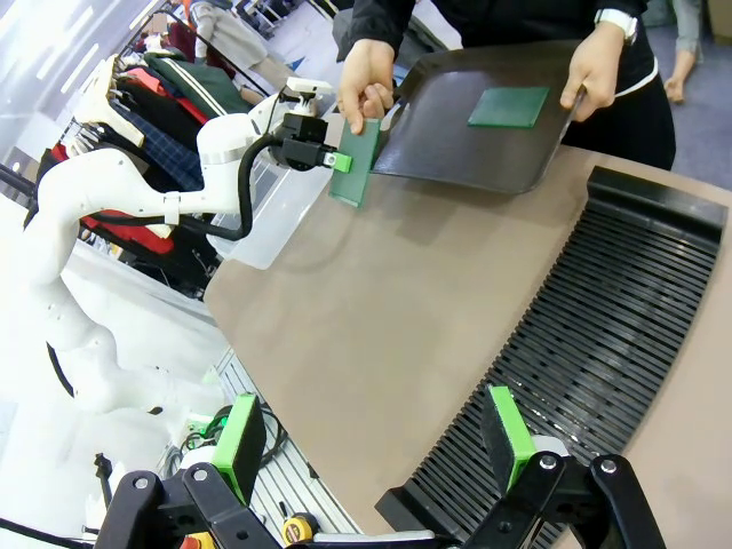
<question>Find the distance between the rack at (618, 331) and the camera. In metres, please. Return JSON.</question>
<answer>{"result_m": 0.370}</answer>
<question>Find the distance between pixel (291, 249) and the camera. In metres, please. Return JSON.</question>
<answer>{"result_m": 0.862}</answer>
<question>Find the distance between pixel (212, 85) and the camera. In metres, please. Return JSON.</question>
<answer>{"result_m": 1.643}</answer>
<question>Find the distance between pixel (192, 118) and the camera. In metres, please. Return JSON.</question>
<answer>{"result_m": 1.672}</answer>
